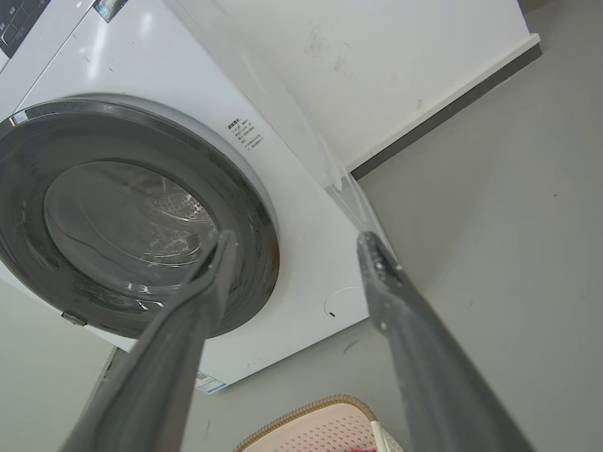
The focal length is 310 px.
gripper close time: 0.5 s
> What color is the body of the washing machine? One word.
White
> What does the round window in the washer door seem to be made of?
It looks like clear glass or plastic.
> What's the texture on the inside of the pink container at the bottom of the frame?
Small dots or holes
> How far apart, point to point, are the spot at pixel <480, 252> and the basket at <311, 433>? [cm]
47.9
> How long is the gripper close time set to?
0.5 s
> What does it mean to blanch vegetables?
Boil briefly, then chill in ice water
